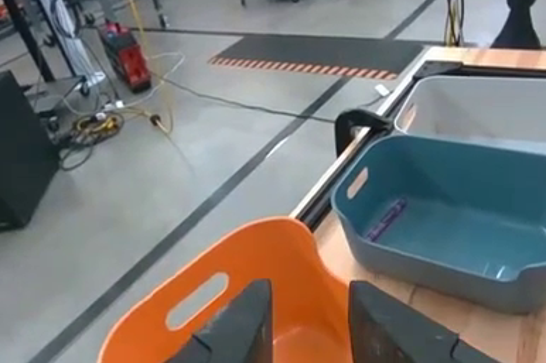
how far forward along the approach axis is the teal bin at (467, 226) relative to the finger tips
A: 24 centimetres
B: 35 centimetres
Answer: B: 35 centimetres
The teal bin at (467, 226), left of the hand or right of it?
A: left
B: right
Answer: B: right
